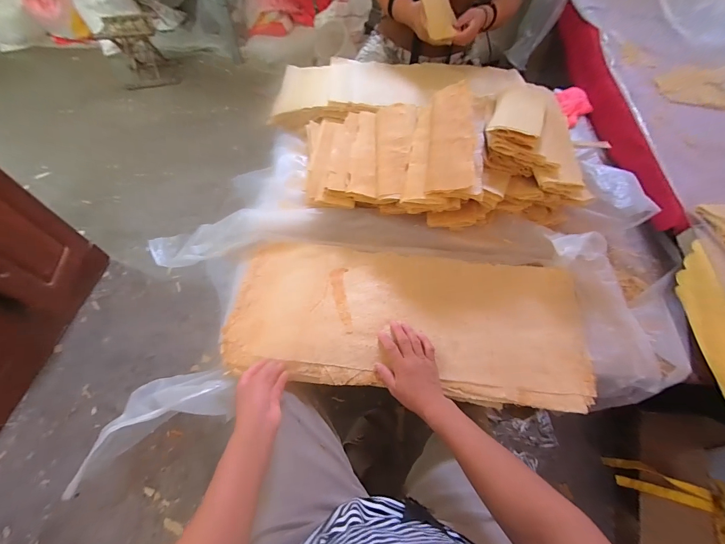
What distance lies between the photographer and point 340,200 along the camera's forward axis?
27.78 inches

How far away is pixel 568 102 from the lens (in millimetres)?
1016

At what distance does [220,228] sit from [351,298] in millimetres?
359

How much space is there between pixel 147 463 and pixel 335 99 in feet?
3.995

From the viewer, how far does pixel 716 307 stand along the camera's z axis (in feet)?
1.857

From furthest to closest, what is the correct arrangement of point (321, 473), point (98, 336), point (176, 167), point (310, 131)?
point (176, 167) > point (98, 336) > point (310, 131) > point (321, 473)

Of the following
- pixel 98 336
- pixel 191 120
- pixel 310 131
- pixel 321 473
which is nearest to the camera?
pixel 321 473

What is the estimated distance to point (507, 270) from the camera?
681 millimetres

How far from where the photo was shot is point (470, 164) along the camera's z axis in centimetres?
61.1

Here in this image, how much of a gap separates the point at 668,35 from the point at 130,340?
2.237 meters

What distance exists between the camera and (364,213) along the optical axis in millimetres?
724

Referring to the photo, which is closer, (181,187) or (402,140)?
(402,140)

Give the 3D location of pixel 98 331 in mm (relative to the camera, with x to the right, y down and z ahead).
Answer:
(-933, 212, 1103)

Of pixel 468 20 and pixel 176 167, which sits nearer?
pixel 468 20

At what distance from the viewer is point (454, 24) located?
3.077 feet

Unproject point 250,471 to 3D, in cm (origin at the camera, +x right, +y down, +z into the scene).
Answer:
(-14.1, 25.1, 39.1)

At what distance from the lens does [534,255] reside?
2.236 feet

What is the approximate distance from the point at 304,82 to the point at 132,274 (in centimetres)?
97.8

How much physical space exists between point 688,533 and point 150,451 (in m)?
1.316

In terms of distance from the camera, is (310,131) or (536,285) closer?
(536,285)

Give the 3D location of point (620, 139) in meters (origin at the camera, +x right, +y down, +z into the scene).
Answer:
(0.752, -0.386, 0.908)

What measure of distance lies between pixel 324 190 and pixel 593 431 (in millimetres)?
1049

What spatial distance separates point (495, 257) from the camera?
706 millimetres
